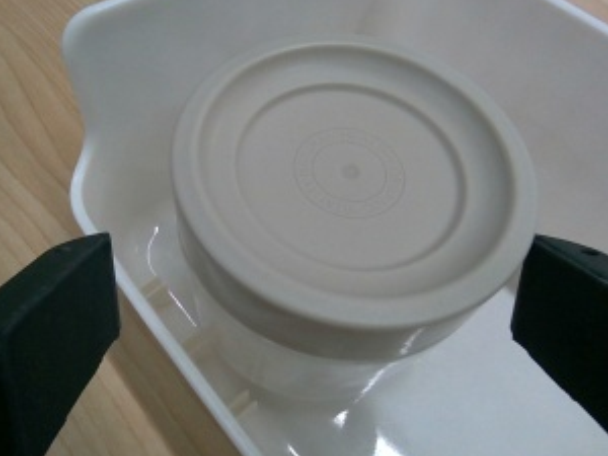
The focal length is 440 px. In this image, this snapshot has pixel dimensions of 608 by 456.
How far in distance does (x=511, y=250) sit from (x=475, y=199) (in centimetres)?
1.4

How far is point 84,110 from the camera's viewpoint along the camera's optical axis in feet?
0.40

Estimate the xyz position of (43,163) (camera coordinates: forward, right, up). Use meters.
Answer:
(0.188, -0.117, 0.029)

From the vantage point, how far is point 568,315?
0.270 ft

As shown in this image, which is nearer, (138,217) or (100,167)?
(100,167)

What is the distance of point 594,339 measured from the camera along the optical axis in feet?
0.26

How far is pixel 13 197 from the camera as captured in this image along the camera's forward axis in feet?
0.58

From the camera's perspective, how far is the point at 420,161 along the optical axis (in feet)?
0.34

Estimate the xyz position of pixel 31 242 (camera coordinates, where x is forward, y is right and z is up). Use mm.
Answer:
(169, -110, -6)

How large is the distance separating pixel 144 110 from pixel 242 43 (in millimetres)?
41

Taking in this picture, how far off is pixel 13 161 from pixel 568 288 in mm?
210

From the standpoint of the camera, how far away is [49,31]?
0.23 m

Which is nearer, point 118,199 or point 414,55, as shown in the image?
point 414,55

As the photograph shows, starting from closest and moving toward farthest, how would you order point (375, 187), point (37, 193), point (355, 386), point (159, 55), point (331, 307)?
point (331, 307) < point (375, 187) < point (159, 55) < point (355, 386) < point (37, 193)

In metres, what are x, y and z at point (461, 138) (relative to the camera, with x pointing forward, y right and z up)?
(0.105, 0.036, 0.021)

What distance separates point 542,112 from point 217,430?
0.15m

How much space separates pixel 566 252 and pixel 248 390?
0.11 metres

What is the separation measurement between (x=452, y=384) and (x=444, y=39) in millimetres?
126

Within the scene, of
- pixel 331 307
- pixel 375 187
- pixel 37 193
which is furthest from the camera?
pixel 37 193

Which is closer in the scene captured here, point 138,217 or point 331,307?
point 331,307

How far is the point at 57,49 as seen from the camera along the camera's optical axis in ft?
0.74

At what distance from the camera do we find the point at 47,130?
19.8 centimetres

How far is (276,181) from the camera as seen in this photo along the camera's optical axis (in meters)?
0.10
